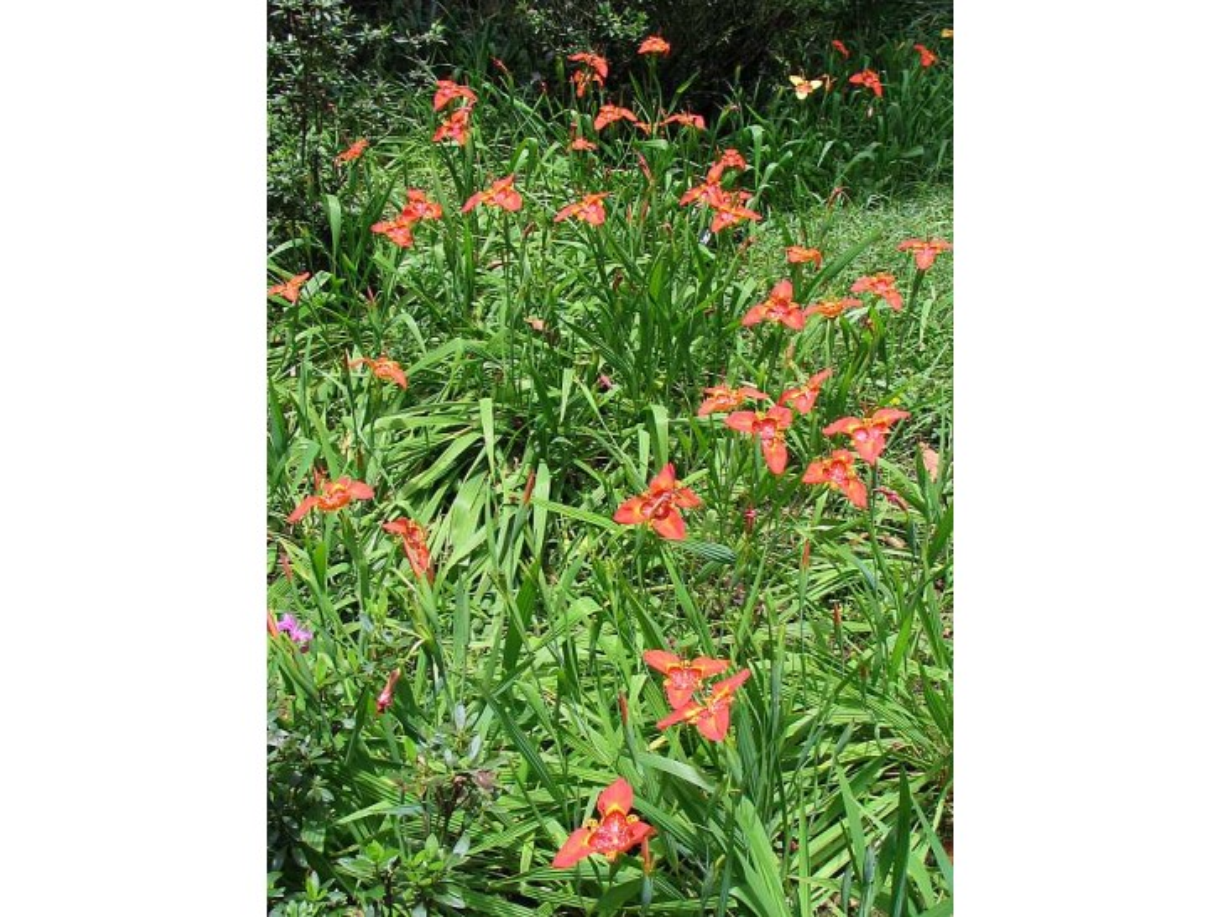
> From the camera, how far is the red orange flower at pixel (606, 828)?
214 centimeters
